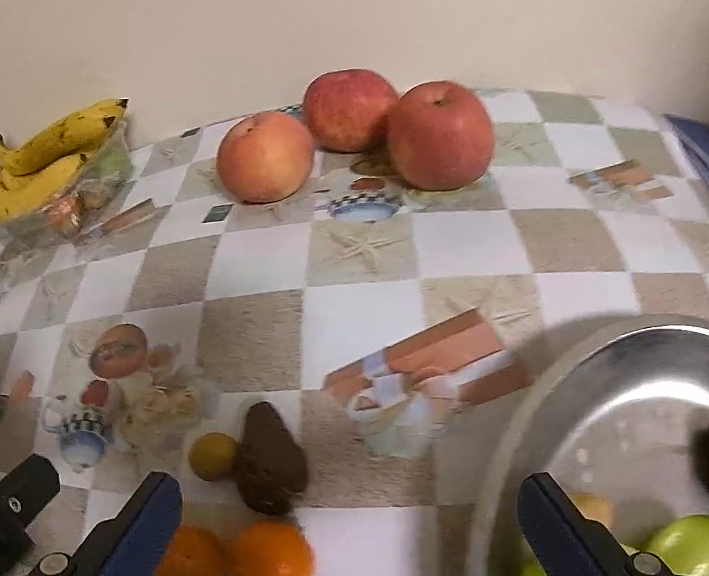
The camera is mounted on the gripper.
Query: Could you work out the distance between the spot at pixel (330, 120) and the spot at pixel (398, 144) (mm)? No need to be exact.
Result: 67 mm
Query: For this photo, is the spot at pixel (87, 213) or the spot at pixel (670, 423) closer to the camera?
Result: the spot at pixel (670, 423)
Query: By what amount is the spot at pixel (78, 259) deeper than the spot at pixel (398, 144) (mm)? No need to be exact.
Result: 41 mm
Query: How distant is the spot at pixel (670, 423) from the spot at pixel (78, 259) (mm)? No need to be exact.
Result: 445 mm
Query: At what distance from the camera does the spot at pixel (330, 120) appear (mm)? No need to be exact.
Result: 305 mm
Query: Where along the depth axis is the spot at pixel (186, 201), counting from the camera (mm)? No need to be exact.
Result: 332 mm
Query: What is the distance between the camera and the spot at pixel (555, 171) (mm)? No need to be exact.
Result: 295 mm
